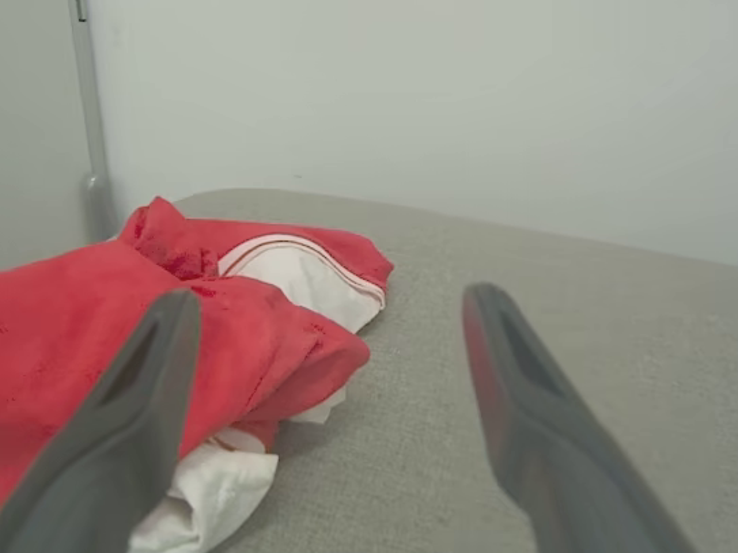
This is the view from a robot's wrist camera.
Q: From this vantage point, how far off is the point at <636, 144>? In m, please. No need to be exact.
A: ~0.65 m
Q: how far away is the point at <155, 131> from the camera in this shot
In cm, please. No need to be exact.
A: ~82 cm
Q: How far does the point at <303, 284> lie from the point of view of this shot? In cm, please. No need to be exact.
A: ~33 cm
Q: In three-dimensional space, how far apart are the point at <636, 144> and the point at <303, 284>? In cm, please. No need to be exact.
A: ~46 cm
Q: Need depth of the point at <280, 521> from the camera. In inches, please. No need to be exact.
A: ~10 in
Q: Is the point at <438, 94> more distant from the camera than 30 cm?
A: yep
